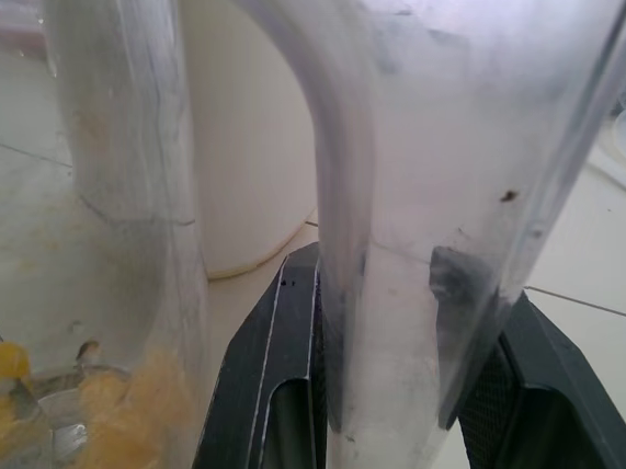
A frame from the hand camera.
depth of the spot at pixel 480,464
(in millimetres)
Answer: It's about 69mm away.
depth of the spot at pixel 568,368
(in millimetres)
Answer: It's about 64mm away.
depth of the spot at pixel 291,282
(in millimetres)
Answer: It's about 73mm away.
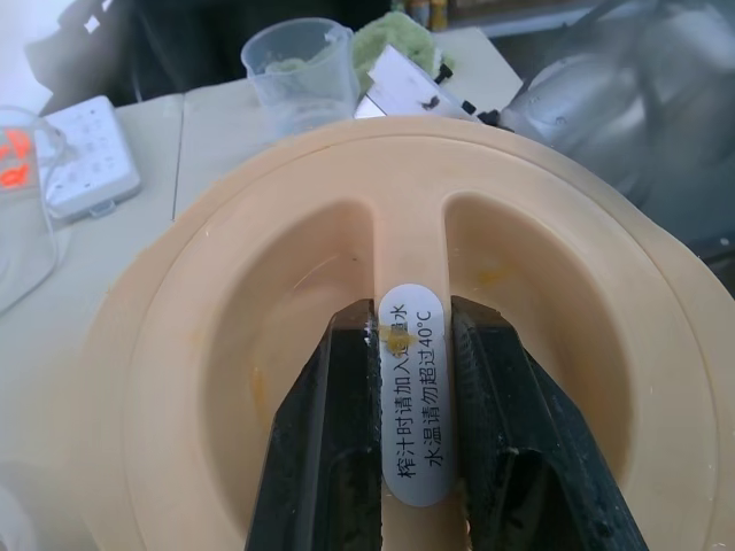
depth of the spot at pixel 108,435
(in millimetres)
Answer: It's about 87mm away.
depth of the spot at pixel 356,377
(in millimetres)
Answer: It's about 68mm away.
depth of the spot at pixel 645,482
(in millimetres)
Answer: It's about 79mm away.
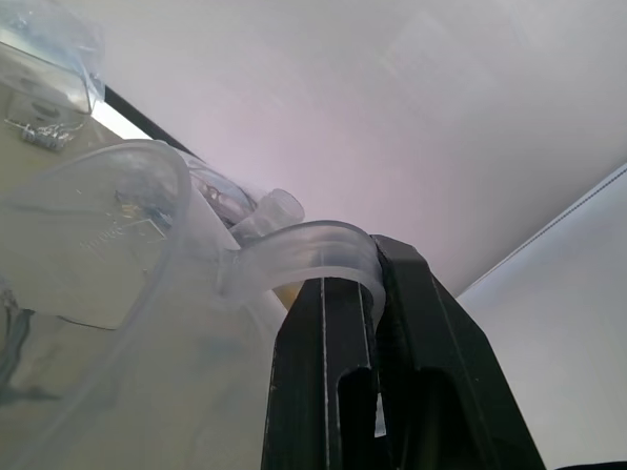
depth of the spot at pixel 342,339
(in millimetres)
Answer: It's about 65mm away.
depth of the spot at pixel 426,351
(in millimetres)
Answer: It's about 63mm away.
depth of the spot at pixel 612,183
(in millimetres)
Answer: It's about 619mm away.
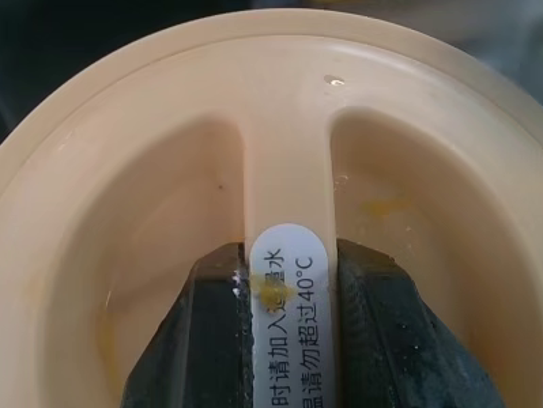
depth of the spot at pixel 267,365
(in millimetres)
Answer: It's about 75mm away.
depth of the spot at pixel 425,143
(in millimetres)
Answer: It's about 111mm away.
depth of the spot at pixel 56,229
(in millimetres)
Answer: It's about 94mm away.
